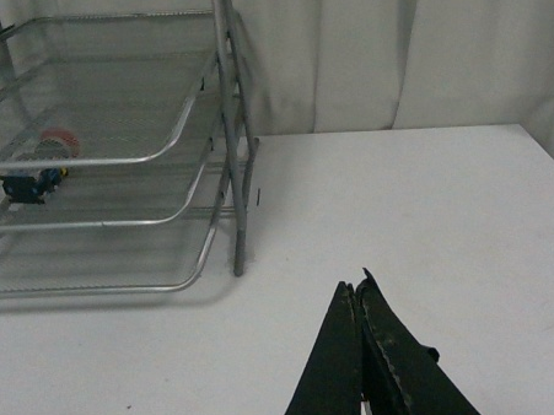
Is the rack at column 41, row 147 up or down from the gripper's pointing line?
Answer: Down.
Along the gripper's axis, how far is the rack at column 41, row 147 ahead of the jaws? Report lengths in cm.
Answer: About 27.3 centimeters.
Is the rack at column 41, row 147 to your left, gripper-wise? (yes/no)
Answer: Yes.
